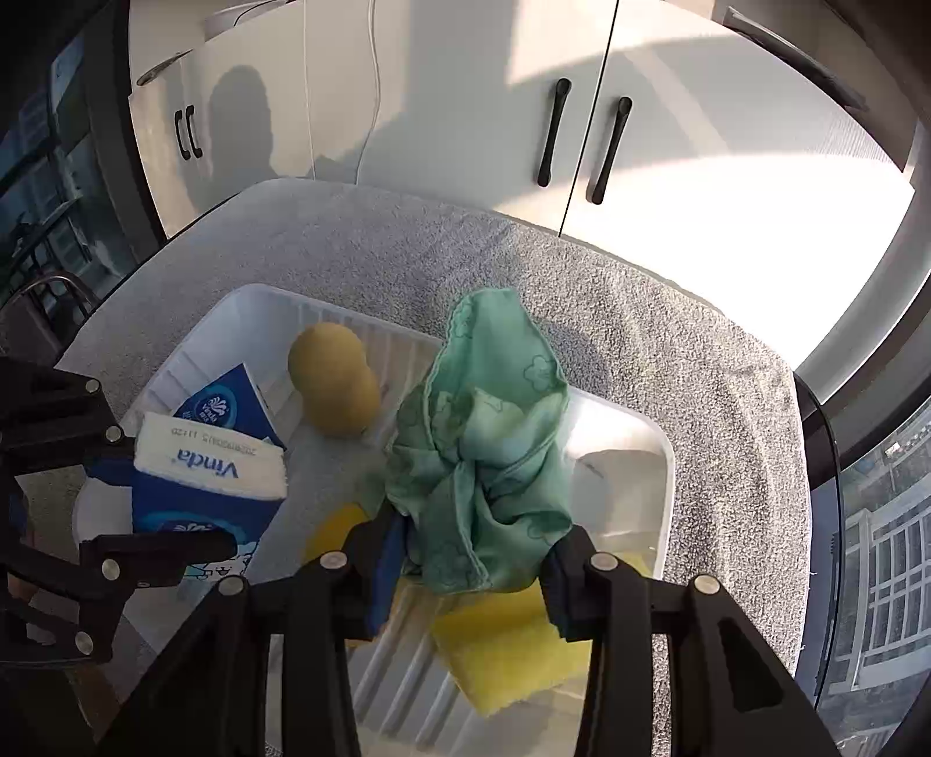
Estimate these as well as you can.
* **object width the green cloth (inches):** 1.9
